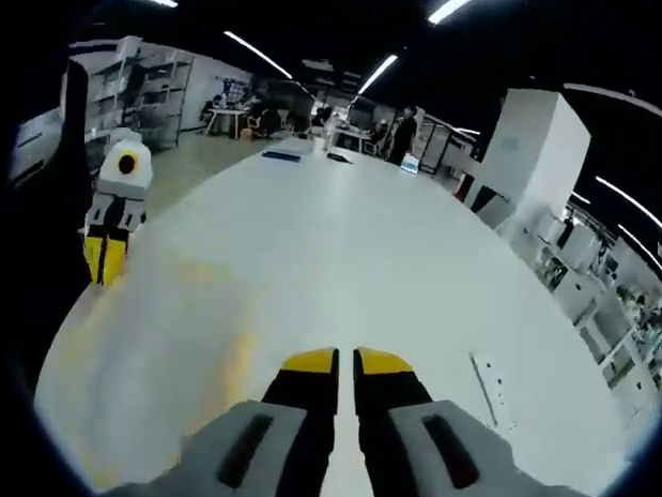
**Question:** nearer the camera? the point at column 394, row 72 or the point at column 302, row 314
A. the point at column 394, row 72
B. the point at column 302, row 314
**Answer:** B.

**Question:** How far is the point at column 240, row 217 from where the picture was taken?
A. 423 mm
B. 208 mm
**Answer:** A.

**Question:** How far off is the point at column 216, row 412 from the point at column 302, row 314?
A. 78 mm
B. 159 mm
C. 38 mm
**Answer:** B.

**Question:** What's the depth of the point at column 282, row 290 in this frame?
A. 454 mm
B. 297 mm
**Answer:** B.

